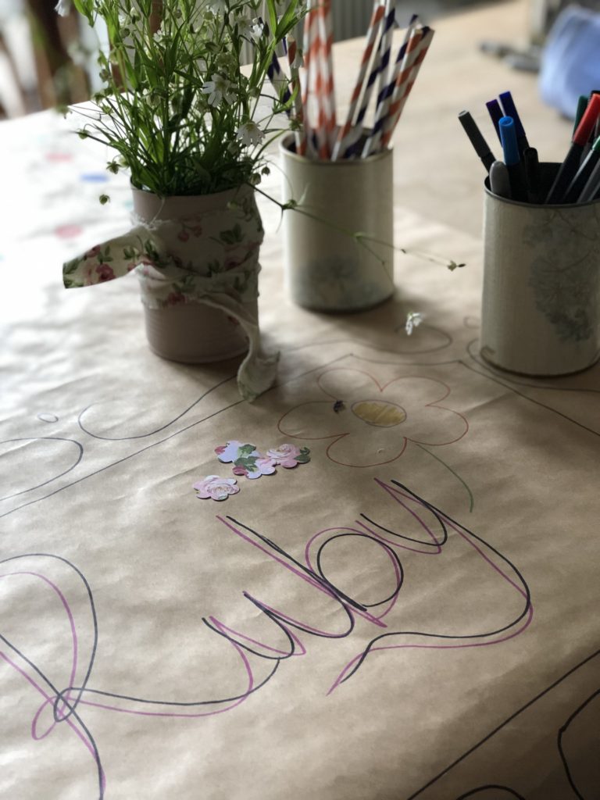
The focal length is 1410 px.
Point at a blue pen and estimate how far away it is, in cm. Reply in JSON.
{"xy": [512, 158], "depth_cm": 86.6}
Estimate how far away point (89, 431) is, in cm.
88.4
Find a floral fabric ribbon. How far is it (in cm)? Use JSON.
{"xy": [192, 272], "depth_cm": 90.3}
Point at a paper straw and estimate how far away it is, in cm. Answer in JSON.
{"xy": [363, 105], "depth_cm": 95.7}
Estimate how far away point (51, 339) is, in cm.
98.6
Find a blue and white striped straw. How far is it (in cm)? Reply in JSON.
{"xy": [389, 92], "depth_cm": 94.7}
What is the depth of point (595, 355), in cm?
92.4
